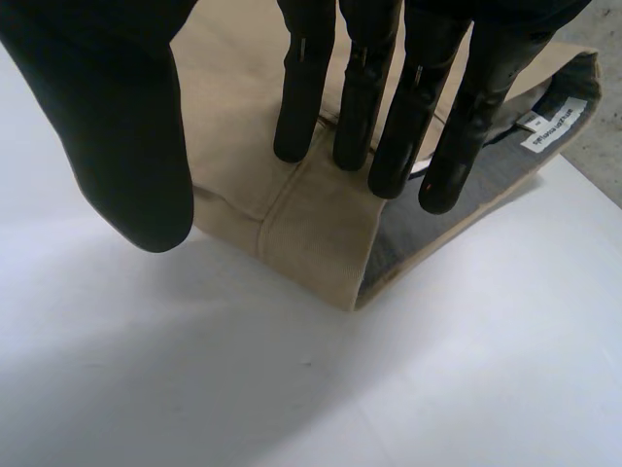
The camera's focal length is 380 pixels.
Input: Report the point-to-point distance between the spot at pixel (573,39) and the spot at pixel (615,96).
A. 6 centimeters
B. 10 centimeters
Output: B
Input: Is the spot at pixel (619,243) further back in the scene than the spot at pixel (612,110)?
A. Yes
B. No
Output: B
Input: In this picture, how far from the camera is the spot at pixel (615,96)?
A. 102 centimeters
B. 49 centimeters
C. 213 centimeters
Output: B
Input: Say the depth of the spot at pixel (595,206).
A. 46 centimeters
B. 24 centimeters
Output: A
Input: Estimate the real-world distance between the spot at pixel (612,110) and the spot at pixel (595,206).
A. 26 centimeters
B. 14 centimeters
Output: B
Input: The spot at pixel (573,39) closer than 100 centimeters to the lens?
A. Yes
B. No
Output: A
